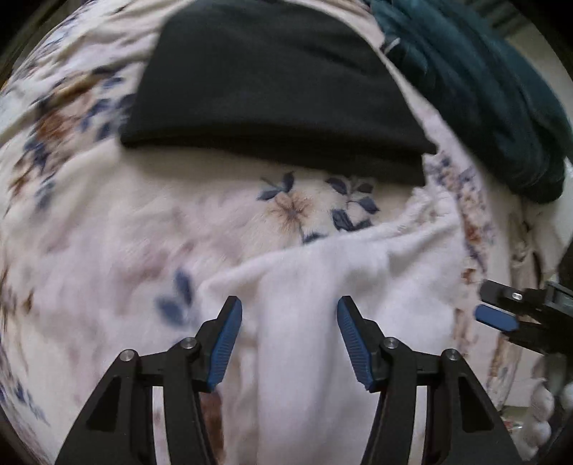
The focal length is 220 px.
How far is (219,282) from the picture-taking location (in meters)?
0.14

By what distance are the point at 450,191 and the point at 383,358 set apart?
25.3cm

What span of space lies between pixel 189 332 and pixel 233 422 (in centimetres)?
7.7

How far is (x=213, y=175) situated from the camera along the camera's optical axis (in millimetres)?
156

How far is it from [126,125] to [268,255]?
0.492ft

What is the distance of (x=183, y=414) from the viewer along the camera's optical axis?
1.67 inches

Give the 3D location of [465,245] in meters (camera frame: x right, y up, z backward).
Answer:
(0.233, -0.003, -0.221)

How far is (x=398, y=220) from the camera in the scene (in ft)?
0.61

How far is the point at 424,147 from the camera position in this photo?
0.573 ft

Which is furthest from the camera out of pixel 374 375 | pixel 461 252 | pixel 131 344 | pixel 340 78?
pixel 461 252

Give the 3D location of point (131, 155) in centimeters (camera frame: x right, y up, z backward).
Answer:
(-12.8, 7.2, -13.6)

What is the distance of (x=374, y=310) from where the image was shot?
0.531 feet

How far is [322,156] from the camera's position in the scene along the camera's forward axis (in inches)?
6.52

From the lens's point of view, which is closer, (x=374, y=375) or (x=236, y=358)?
(x=374, y=375)

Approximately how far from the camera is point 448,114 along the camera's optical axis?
0.25 m

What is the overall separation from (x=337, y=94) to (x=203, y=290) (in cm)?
18.9

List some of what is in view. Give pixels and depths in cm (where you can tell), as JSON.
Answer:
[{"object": "dark teal garment", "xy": [484, 89]}, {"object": "plush floral blanket", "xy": [107, 221], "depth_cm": 12.7}, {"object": "folded black garment", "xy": [271, 82], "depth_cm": 14.0}, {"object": "white garment", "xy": [322, 297], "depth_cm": 13.9}]

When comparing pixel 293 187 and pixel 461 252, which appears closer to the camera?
pixel 293 187
